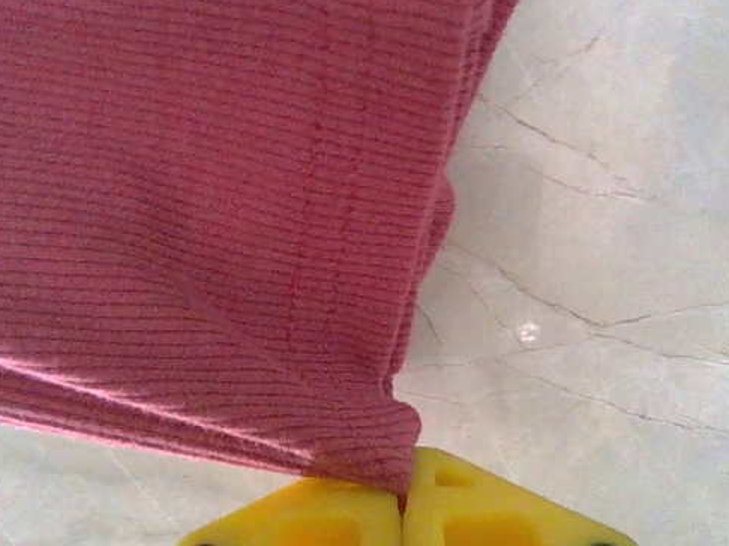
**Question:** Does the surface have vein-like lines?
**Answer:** Yes, thin brownish lines run across the pale surface.

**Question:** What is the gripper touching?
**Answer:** The gripper is touching a corner of the reddish-pink cloth, which appears pinched between its yellow fingers.

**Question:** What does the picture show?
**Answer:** A folded, ribbed reddish-pink cloth lies on a pale marble-like surface, with one corner at the tips of a yellow gripper.

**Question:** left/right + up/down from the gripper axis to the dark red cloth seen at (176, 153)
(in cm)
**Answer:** 3.0 cm to the left, then 5.1 cm up

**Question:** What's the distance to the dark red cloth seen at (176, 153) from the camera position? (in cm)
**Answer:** approximately 7.8 cm

